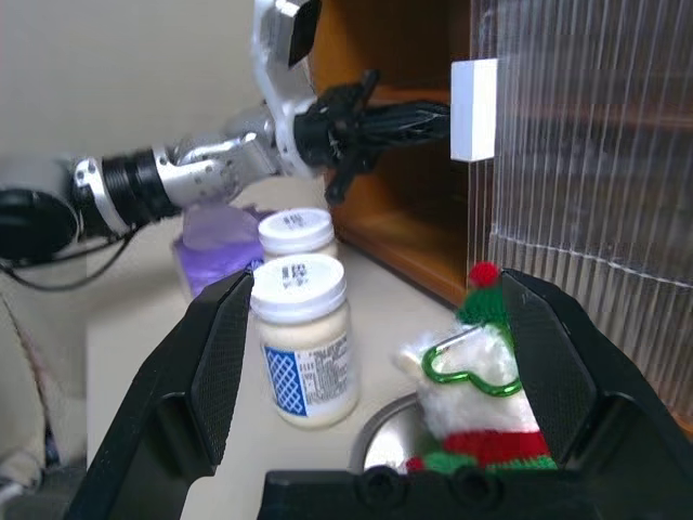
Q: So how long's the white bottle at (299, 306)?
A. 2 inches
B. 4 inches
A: B
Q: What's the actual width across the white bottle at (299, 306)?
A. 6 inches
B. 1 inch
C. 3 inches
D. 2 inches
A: D
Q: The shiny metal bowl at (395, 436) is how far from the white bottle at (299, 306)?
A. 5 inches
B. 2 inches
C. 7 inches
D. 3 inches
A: D
